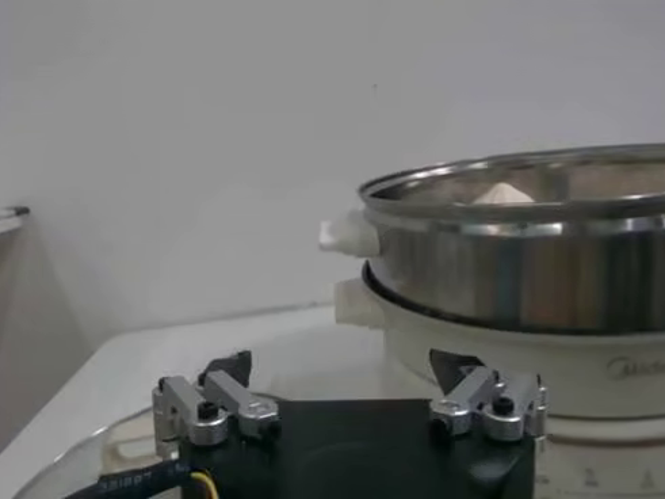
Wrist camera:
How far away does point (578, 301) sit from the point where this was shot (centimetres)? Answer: 23.4
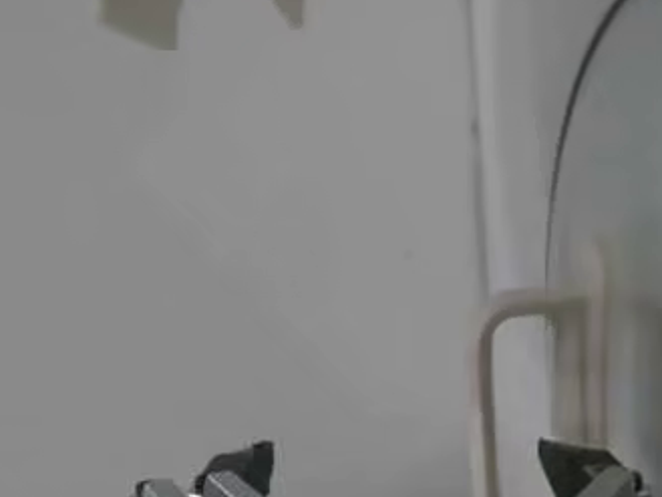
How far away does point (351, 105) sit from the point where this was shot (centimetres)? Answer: 58.7
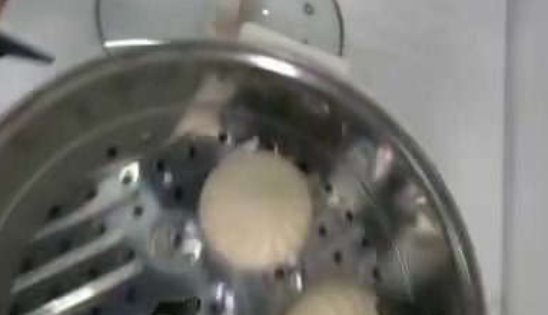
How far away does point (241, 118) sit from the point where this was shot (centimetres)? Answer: 33.9
